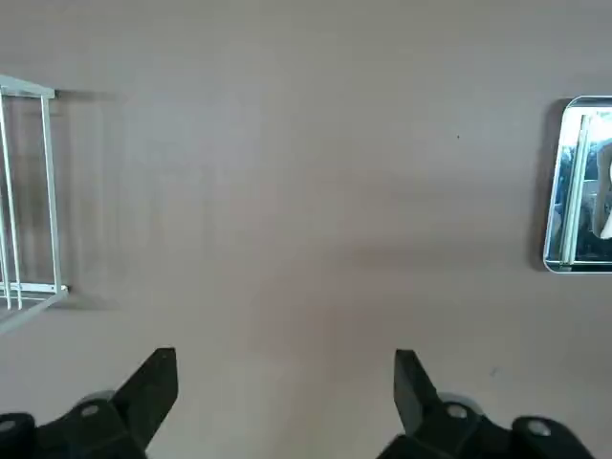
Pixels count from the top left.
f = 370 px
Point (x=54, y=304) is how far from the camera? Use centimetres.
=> 59.4 centimetres
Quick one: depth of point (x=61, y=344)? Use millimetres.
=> 607 millimetres
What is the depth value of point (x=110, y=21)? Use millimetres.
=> 518 millimetres
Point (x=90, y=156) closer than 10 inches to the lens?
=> no
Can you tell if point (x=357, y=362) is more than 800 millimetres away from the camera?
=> no
